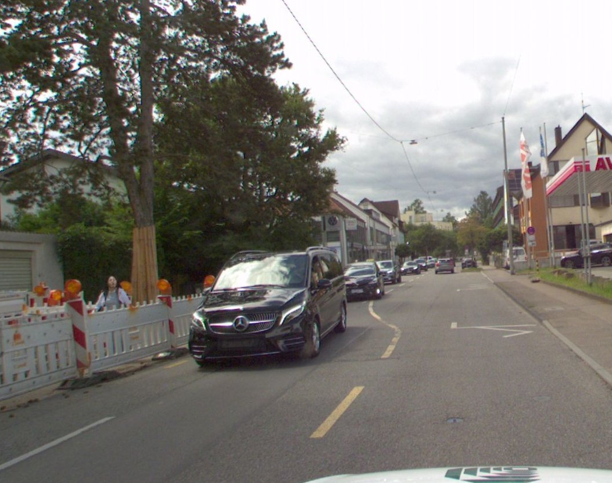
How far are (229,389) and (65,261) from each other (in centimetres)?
1968

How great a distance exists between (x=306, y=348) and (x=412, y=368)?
213 cm

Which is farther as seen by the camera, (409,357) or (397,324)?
(397,324)

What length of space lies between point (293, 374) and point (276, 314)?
4.23 ft

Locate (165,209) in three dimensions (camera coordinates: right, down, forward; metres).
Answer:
(-6.54, -1.55, 32.19)

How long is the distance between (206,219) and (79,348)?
22601mm

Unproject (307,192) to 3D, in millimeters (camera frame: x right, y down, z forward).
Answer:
(344, -2698, 33147)

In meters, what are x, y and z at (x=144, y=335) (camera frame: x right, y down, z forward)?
(-2.64, 1.65, 11.32)

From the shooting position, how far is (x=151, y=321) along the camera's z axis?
11.6 m

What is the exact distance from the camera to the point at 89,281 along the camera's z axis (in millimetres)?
26749

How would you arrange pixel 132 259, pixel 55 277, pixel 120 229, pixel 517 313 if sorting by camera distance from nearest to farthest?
pixel 517 313 → pixel 55 277 → pixel 132 259 → pixel 120 229

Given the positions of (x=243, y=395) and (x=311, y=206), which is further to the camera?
(x=311, y=206)

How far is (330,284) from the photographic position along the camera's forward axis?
10.6 meters

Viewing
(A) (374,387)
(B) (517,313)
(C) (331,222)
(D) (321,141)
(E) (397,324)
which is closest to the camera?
(A) (374,387)

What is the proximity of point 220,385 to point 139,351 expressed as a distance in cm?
350

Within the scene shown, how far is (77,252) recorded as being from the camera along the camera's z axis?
84.5 ft

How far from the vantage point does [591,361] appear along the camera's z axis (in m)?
7.13

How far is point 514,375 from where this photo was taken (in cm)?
680

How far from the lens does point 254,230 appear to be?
31567mm

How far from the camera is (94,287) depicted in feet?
88.9

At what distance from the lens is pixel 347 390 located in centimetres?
699

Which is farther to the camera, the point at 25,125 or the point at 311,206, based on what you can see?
the point at 311,206

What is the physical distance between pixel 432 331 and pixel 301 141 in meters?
24.7
